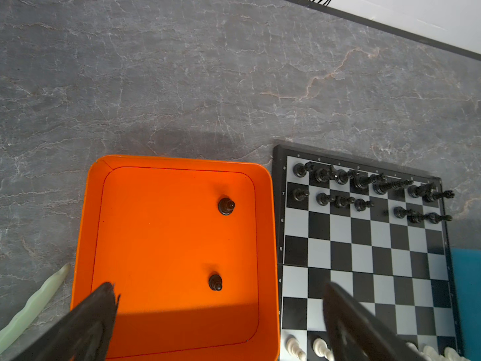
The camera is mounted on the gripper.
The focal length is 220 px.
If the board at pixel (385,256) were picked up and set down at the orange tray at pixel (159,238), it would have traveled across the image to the left.
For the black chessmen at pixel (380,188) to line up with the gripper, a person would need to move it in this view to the left.
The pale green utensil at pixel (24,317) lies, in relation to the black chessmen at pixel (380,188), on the left side of it in the image.
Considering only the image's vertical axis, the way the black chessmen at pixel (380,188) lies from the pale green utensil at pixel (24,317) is up.
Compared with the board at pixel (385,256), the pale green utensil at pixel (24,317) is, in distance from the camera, closer.
